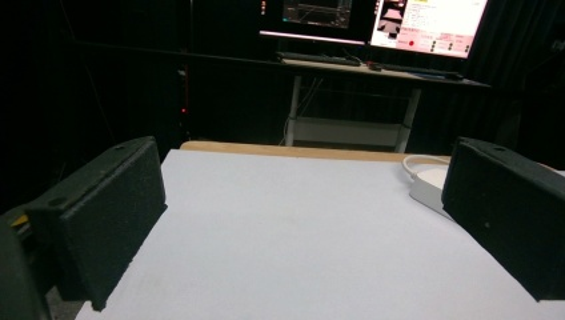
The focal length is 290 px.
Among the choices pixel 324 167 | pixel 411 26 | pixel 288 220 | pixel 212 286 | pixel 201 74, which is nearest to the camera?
pixel 212 286

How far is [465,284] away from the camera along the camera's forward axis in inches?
10.39

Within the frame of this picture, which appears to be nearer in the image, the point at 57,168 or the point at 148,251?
the point at 148,251

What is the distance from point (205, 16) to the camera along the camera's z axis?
183.9 centimetres

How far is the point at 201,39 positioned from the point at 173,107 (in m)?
0.653

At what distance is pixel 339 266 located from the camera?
26.8cm

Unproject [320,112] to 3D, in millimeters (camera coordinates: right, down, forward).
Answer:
(270, -341, 2074)

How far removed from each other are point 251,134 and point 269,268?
181.4 centimetres

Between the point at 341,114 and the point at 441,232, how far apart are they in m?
1.799

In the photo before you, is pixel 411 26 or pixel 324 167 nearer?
pixel 324 167

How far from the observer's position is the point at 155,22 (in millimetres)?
1270

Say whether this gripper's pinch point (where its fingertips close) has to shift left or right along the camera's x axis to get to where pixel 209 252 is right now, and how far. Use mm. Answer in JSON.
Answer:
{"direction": "left", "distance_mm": 77}

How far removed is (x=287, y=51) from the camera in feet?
5.602

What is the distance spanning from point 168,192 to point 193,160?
105 mm

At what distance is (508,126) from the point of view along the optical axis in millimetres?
1440

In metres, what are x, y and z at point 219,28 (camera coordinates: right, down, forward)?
(-0.410, -0.850, 1.862)

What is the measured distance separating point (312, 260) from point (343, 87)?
6.246ft

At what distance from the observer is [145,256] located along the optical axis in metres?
0.252

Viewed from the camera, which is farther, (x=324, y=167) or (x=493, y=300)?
(x=324, y=167)

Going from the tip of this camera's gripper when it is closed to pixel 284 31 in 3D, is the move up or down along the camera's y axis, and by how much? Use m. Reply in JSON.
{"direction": "up", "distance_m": 0.685}

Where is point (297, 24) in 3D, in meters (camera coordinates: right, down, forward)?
(0.079, -0.712, 1.514)

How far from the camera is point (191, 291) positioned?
0.735ft

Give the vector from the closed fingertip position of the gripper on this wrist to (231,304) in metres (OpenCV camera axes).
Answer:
(-0.049, 0.106, 0.105)

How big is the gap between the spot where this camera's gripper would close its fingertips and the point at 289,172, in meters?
0.340

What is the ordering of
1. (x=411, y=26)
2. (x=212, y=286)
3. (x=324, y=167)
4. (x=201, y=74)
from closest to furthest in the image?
1. (x=212, y=286)
2. (x=324, y=167)
3. (x=411, y=26)
4. (x=201, y=74)

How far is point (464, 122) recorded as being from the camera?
2114mm

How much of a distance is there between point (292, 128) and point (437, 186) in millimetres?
1448
